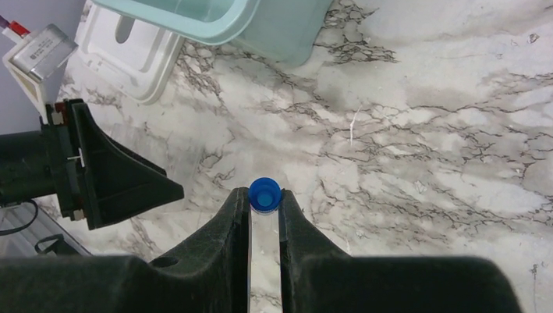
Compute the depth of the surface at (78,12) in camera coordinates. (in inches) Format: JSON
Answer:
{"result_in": 24.6}
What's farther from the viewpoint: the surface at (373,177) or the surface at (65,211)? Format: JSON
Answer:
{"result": "surface at (373,177)"}
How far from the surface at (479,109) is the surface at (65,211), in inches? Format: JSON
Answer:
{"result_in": 13.6}
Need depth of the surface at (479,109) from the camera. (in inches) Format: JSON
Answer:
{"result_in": 10.8}
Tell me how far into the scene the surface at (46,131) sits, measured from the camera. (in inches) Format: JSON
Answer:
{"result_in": 10.0}
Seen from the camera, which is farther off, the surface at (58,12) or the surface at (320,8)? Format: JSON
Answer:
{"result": "surface at (58,12)"}
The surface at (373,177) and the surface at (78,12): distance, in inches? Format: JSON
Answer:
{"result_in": 24.7}
